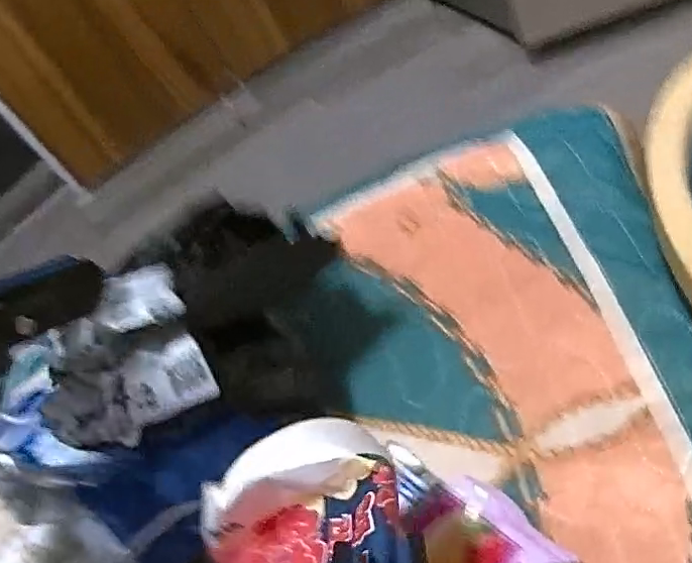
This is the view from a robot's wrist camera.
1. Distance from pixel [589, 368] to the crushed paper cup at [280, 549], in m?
0.132m
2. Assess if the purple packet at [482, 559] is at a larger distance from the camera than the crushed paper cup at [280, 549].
Yes
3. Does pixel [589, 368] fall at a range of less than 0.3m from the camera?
Yes
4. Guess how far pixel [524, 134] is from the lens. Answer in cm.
30.4cm
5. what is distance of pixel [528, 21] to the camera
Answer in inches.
28.9in
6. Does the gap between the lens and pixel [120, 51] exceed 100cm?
No
